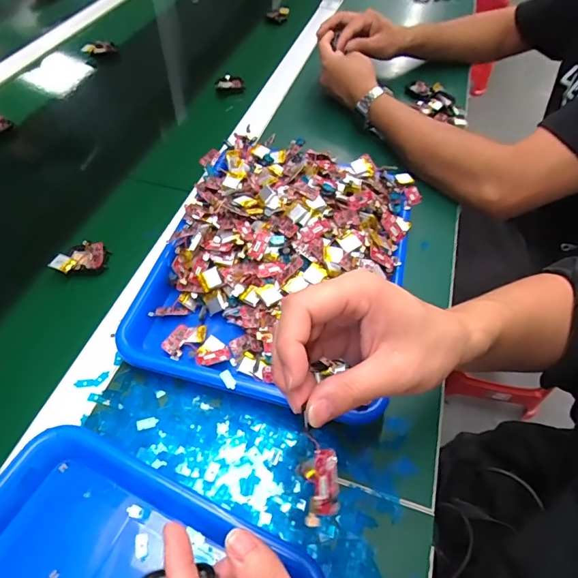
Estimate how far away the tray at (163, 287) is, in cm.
45.2
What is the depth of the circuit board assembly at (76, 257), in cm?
46.2
